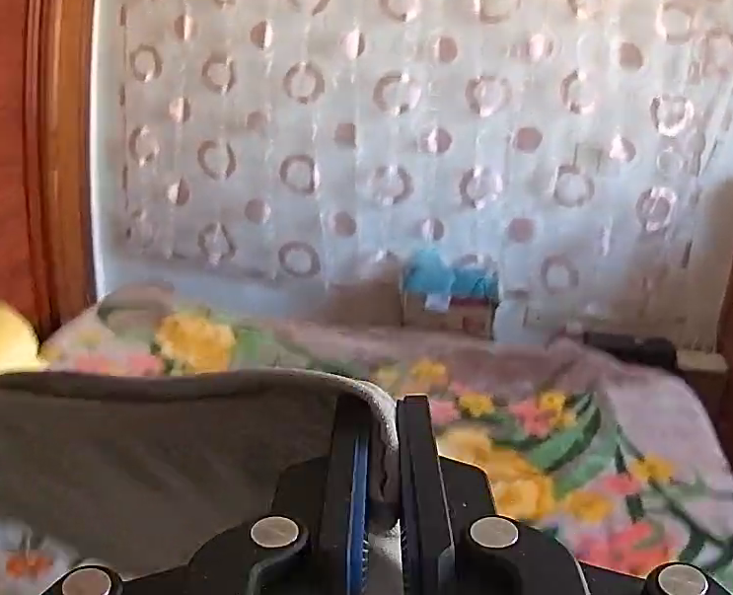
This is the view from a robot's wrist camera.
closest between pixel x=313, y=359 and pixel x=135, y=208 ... pixel x=313, y=359
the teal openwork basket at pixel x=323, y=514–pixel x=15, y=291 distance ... not visible
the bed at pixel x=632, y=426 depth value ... 1.2m
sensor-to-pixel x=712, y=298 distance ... 2.0m
